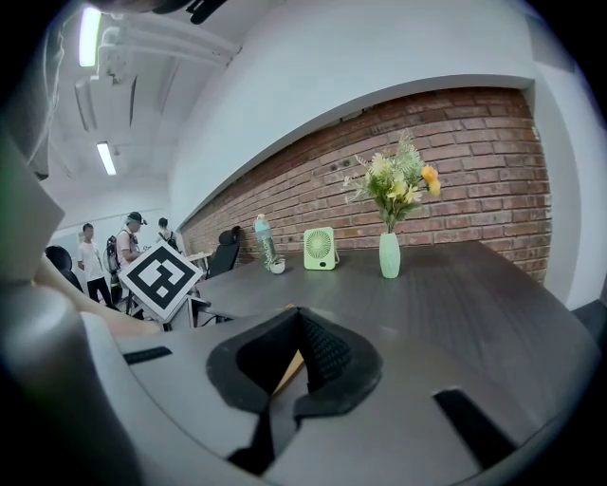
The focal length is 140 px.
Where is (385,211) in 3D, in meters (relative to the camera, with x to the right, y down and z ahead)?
(0.203, -0.072, 0.320)

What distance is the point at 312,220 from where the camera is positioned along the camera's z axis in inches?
33.14

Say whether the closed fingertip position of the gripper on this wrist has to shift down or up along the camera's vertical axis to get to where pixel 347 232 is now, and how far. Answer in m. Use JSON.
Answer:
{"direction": "up", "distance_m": 0.096}

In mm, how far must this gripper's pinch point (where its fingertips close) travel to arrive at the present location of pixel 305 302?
263

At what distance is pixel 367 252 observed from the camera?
61.8cm

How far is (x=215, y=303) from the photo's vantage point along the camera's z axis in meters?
0.407

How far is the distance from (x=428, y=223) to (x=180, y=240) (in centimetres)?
494.8

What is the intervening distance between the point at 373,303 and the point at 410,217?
481 millimetres

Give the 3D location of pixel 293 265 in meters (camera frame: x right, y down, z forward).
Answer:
(-0.045, 0.119, 0.672)

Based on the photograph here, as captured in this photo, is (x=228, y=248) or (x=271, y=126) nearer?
(x=271, y=126)

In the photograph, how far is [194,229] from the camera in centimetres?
230.9

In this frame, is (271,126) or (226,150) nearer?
(271,126)

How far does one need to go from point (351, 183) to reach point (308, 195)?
54.3cm

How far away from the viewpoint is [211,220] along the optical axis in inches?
67.20

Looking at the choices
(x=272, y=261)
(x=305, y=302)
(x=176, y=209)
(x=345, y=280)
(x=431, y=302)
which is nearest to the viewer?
(x=431, y=302)

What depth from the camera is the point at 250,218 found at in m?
1.187

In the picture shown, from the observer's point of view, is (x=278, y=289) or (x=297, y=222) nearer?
(x=278, y=289)

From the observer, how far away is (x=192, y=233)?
2514mm

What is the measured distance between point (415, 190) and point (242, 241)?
1.389 metres

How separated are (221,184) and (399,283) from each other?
4.687 ft

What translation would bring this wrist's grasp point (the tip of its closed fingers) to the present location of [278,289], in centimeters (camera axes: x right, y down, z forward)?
(-7.2, 10.8, 33.9)

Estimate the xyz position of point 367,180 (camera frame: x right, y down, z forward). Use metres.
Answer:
(0.150, -0.139, 0.303)

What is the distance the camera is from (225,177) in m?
1.074

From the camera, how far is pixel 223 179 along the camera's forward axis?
1.097 metres

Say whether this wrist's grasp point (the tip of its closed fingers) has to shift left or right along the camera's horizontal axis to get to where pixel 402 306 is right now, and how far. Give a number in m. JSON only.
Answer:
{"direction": "right", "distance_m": 0.210}

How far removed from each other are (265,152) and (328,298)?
34.96 inches

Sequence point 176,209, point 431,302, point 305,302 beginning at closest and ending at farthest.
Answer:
point 431,302, point 305,302, point 176,209
